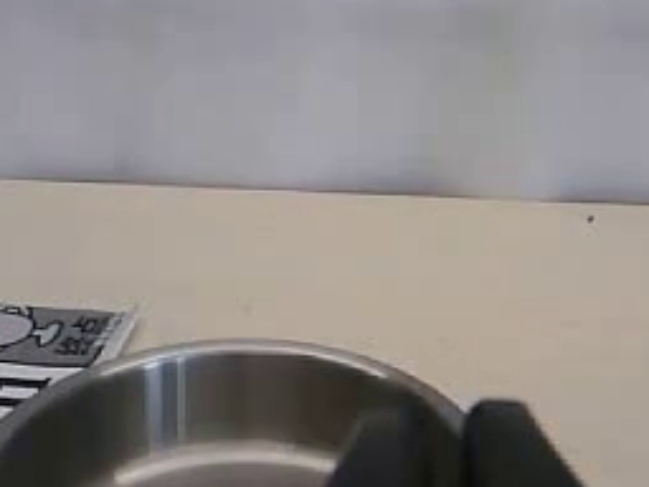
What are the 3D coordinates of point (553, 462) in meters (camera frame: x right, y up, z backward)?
(0.018, -0.018, -0.100)

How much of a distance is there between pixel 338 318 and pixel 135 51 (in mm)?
211

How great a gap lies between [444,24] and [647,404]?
0.836 feet

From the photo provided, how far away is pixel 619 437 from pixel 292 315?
169 millimetres

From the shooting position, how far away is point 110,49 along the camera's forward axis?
70.7 cm

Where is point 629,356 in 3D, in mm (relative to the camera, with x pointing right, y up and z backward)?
(142, -53, -577)

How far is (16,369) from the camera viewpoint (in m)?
0.56

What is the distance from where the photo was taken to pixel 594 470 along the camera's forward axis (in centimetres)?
49.9

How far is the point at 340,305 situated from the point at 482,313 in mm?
70

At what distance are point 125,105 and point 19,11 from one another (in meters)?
0.08

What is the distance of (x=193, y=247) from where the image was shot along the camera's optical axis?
666 mm

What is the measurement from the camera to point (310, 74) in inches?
27.89

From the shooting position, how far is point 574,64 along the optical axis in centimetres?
69.8

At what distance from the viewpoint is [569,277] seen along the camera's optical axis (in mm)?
646

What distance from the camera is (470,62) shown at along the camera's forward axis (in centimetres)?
70.0

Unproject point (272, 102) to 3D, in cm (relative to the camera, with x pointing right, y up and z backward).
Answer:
(-3.0, 8.1, -71.7)

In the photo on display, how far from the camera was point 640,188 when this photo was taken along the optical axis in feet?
2.40

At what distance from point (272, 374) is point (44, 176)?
305 millimetres
